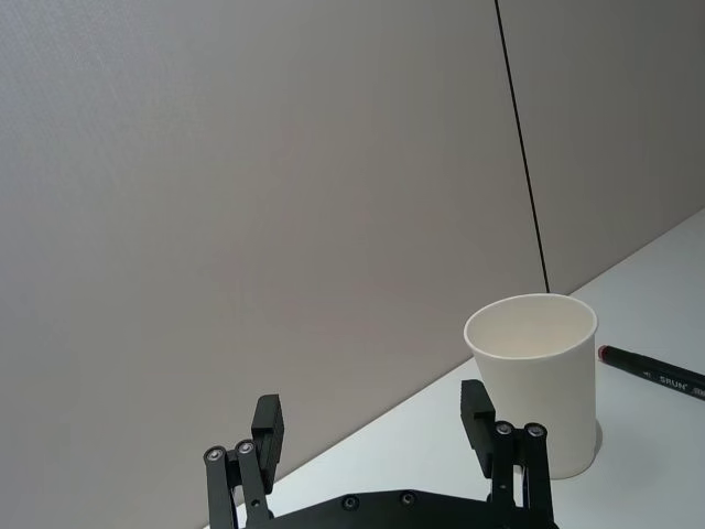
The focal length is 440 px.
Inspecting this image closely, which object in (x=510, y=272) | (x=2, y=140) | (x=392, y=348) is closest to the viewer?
(x=2, y=140)

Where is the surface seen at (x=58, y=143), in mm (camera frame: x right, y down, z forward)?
(-199, -77, 289)

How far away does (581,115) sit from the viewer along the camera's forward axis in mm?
511

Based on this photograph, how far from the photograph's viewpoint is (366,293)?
412 millimetres

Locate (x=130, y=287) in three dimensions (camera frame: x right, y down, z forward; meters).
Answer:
(-0.166, 0.022, 0.320)

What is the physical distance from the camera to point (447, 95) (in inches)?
16.76

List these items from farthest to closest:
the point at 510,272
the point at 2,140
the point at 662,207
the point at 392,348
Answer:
the point at 662,207, the point at 510,272, the point at 392,348, the point at 2,140

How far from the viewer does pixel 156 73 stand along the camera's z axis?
311mm

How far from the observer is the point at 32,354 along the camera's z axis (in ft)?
0.97

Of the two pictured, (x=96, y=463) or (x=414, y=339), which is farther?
(x=414, y=339)

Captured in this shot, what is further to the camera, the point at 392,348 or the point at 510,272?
the point at 510,272

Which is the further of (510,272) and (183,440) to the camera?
(510,272)

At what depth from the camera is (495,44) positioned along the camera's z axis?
444mm

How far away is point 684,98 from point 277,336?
0.64m

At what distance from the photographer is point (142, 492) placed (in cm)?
34.0

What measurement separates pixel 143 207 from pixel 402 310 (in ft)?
0.82

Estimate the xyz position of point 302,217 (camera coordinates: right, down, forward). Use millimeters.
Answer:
(-45, -34, 374)

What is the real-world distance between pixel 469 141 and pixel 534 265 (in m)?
0.17

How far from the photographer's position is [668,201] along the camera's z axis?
2.014ft

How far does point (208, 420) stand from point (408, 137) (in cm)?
30.7

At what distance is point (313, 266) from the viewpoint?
1.260ft

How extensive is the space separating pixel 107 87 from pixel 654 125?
64.0 cm

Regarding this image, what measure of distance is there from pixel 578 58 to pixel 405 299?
34.8 cm
